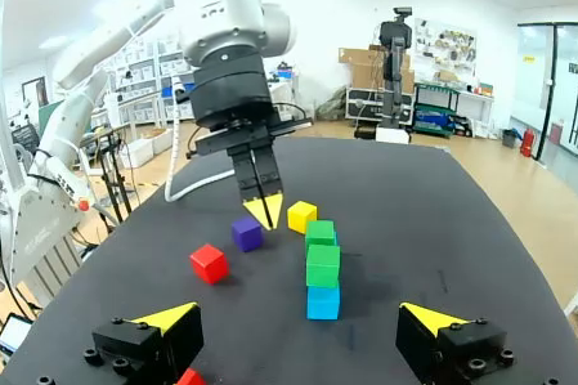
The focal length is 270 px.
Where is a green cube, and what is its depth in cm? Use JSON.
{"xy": [322, 256], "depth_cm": 25.0}
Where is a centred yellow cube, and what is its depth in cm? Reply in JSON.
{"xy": [303, 211], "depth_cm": 37.5}
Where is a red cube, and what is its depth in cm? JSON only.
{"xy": [207, 260], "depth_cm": 28.4}
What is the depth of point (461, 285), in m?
0.287
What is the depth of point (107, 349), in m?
0.055
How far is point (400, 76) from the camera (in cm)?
223.3
